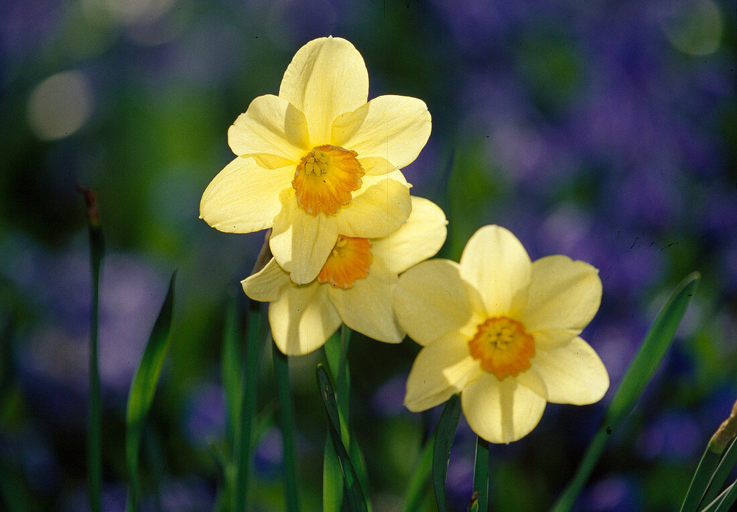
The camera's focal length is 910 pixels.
The yellow daffodil seen at (317, 161) lies at a distance from the cluster of daffodils seen at (385, 250) of about 3.7cm.
The green leaf seen at (230, 364) lies at roughly 38.0cm from the camera.
The estimated depth of the cluster of daffodils seen at (385, 250) from the camera is 29.6cm.
